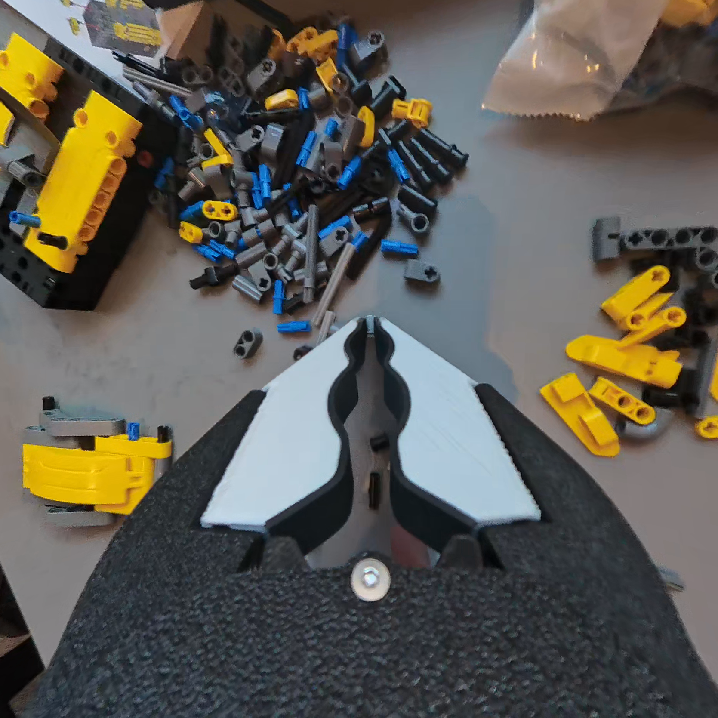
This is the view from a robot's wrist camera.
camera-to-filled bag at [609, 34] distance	104 mm.
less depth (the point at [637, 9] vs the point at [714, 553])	The point at [637, 9].
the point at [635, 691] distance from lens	40 mm.
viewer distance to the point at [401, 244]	149 mm.
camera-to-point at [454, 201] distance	147 mm.
